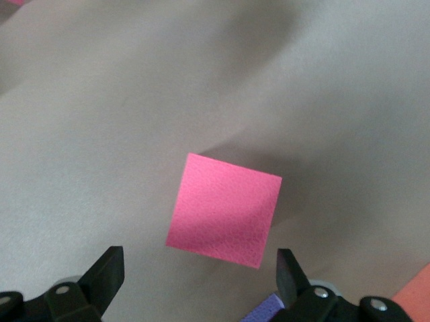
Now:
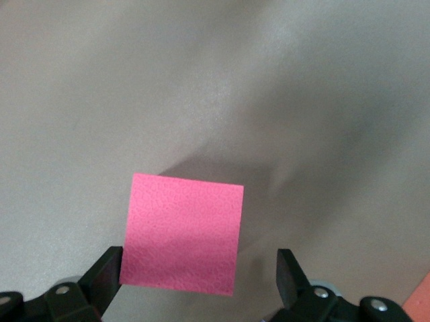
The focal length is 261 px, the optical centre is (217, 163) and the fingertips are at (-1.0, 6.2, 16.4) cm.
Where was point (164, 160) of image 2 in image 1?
[202, 143]
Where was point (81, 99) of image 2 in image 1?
[130, 80]
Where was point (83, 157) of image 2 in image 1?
[129, 132]
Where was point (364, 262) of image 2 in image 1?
[368, 254]
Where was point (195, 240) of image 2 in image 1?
[234, 218]
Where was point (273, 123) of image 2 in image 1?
[302, 119]
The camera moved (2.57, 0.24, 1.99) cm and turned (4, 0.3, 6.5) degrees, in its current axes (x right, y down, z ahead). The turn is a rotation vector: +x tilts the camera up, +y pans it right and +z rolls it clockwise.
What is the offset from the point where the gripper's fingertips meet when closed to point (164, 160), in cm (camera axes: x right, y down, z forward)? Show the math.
Match in image 1: (202, 143)
Lens distortion: small
Corrected for the turn = (202, 143) rotated by (-4, -0.3, -6.5) degrees = (200, 163)
Parallax in x = 200 - 164 = 36 px
Pixels from centre = 200 - 217 = -17 px
Depth = (focal length · move right - pixels from centre · move ahead) / parallax = (261 · 2.57 - (-17) · 1.99) / 36 = (670.77 - (-33.83)) / 36 = 704.6 / 36 = 19.6 cm
Right of the camera = (x - centre x) · depth / focal length = (164 - 217) · 19.6 / 261 = -4.0 cm
Down from the camera = (y - centre y) · depth / focal length = (160 - 163) · 19.6 / 261 = -0.2 cm
From the fingertips = (right, down, depth) - fingertips = (-4.0, -0.2, 19.6) - (-1.0, 6.2, 16.4) = (-3.0, -6.4, 3.2) cm
Is that point where the fingertips would close? no
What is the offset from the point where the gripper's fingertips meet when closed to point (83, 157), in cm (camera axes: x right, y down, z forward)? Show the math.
Match in image 1: (129, 132)
Lens distortion: small
Corrected for the turn = (129, 132) rotated by (-4, -0.3, -6.5) degrees = (126, 160)
Parallax in x = 126 - 83 = 43 px
Pixels from centre = 126 - 217 = -91 px
Depth = (focal length · move right - pixels from centre · move ahead) / parallax = (261 · 2.57 - (-91) · 1.99) / 43 = (670.77 - (-181.09)) / 43 = 851.86 / 43 = 19.8 cm
Right of the camera = (x - centre x) · depth / focal length = (83 - 217) · 19.8 / 261 = -10.2 cm
Down from the camera = (y - centre y) · depth / focal length = (157 - 163) · 19.8 / 261 = -0.5 cm
From the fingertips = (right, down, depth) - fingertips = (-10.2, -0.5, 19.8) - (-1.0, 6.2, 16.4) = (-9.2, -6.7, 3.4) cm
Is that point where the fingertips would close? no
